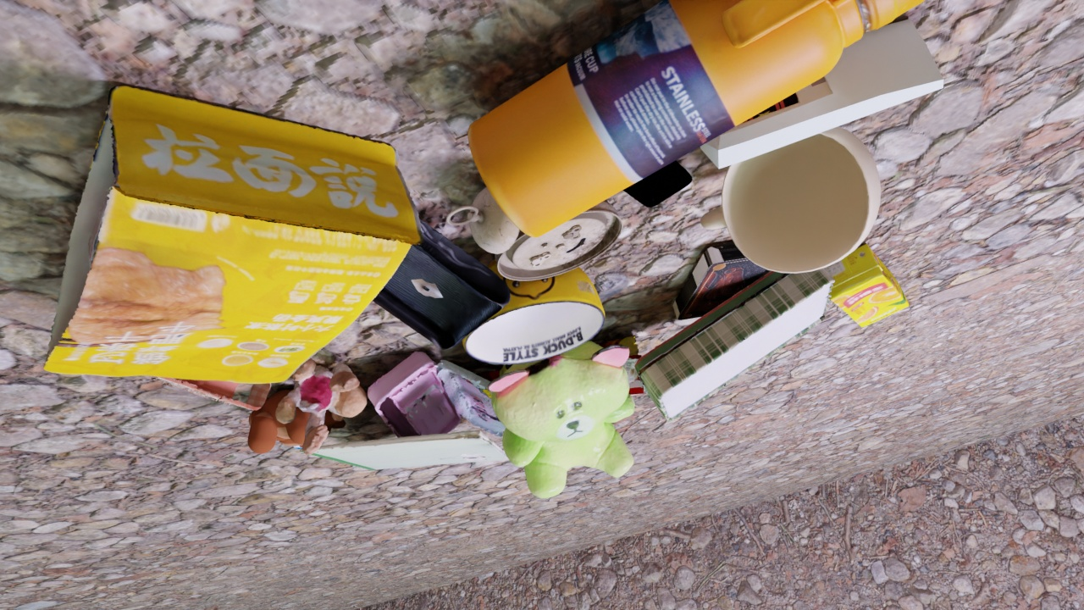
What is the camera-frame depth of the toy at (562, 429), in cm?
77.0
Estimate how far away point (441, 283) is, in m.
0.552
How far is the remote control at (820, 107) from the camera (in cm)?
47.8
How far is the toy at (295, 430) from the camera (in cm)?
81.7
